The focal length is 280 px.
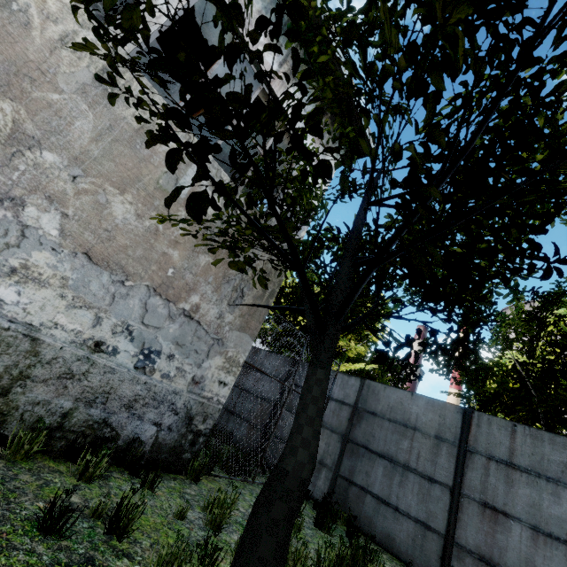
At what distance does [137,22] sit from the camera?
232 cm

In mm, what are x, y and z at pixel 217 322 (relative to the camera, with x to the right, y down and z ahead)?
(-1355, 791, 5820)

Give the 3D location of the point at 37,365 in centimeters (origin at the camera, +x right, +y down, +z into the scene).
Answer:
(-325, 108, 375)

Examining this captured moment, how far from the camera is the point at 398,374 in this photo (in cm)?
1355

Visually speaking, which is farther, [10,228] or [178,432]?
[178,432]

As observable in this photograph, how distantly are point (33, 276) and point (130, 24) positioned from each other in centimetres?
315

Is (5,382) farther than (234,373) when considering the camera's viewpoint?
No

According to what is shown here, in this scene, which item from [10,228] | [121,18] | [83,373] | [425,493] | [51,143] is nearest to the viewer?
[121,18]

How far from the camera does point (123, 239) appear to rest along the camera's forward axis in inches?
175

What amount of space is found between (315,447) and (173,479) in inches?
149

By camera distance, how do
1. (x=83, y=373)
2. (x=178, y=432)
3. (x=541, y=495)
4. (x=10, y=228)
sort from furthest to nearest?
(x=541, y=495), (x=178, y=432), (x=83, y=373), (x=10, y=228)

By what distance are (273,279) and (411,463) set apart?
591 cm

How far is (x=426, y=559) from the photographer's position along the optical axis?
6250 millimetres

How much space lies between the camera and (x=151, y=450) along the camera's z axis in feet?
16.2

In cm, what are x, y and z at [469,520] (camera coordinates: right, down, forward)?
(407, 517, 618)

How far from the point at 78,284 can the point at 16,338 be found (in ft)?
3.07

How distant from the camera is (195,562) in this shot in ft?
10.3

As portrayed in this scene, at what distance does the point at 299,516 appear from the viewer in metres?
6.11

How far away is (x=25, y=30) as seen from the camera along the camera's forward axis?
351cm

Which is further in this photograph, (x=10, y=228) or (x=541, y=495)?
(x=541, y=495)

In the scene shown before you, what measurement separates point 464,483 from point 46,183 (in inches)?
386

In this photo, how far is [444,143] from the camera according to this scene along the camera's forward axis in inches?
60.8

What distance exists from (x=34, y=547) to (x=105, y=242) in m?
3.45
